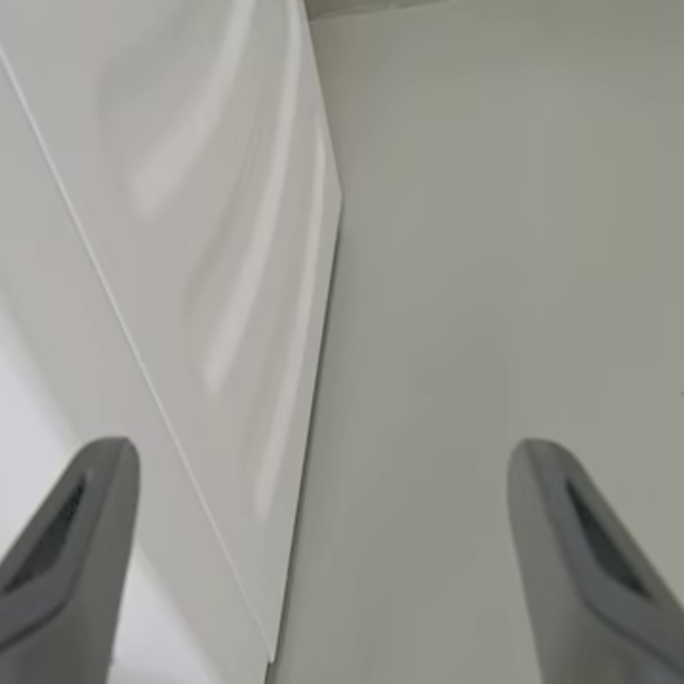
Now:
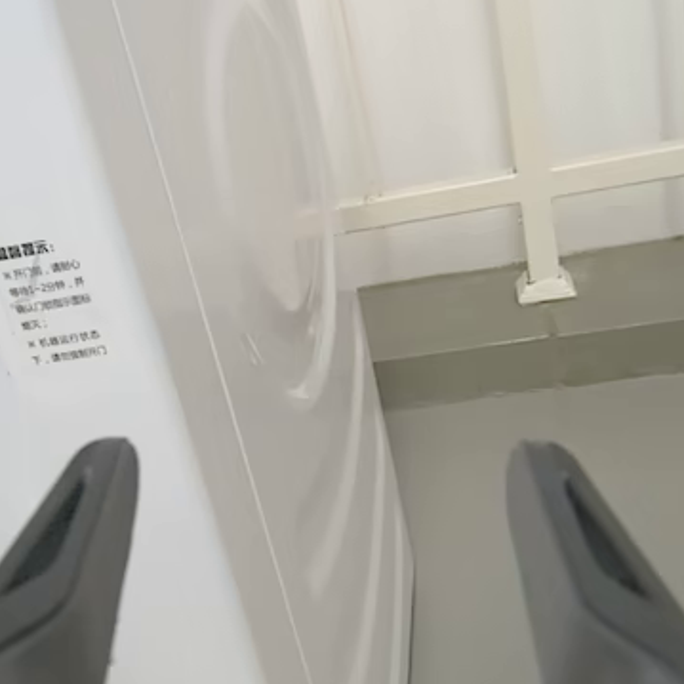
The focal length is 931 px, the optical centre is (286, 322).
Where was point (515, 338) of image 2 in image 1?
out of view
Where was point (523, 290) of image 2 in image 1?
out of view
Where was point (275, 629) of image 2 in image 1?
[42, 252]
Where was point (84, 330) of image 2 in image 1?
out of view
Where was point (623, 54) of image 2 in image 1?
out of view
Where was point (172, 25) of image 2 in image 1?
out of view
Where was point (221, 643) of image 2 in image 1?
out of view
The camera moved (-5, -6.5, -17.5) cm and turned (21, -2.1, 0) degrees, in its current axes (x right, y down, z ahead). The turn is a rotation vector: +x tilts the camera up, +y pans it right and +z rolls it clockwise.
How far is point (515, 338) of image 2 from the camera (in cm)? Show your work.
Match in image 1: out of view, so can't triangulate
Depth by eye ≈ 114.6 cm
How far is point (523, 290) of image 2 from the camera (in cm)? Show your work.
Match in image 1: out of view, so can't triangulate
Depth by eye ≈ 120.8 cm
